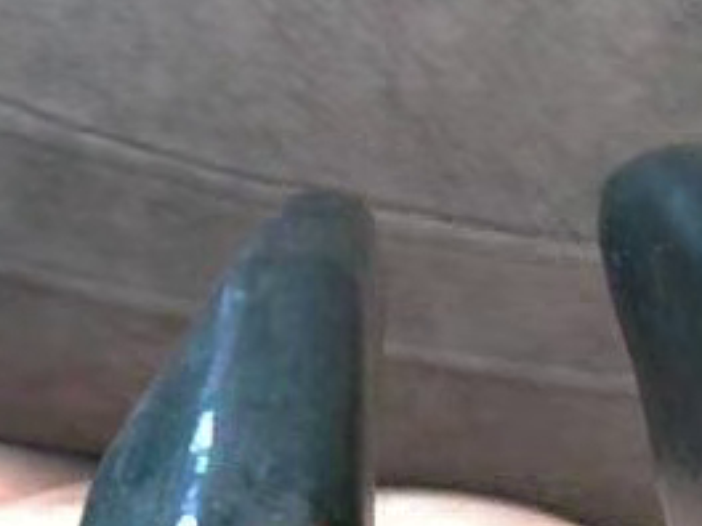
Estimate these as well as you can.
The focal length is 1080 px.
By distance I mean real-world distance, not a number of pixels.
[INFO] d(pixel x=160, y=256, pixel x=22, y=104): 45 millimetres
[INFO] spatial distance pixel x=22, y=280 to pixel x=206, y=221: 53 millimetres
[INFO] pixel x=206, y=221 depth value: 235 millimetres
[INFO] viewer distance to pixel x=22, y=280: 255 millimetres
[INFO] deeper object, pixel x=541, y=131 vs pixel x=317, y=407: pixel x=541, y=131
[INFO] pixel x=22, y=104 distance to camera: 233 millimetres
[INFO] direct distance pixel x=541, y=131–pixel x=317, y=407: 159 millimetres
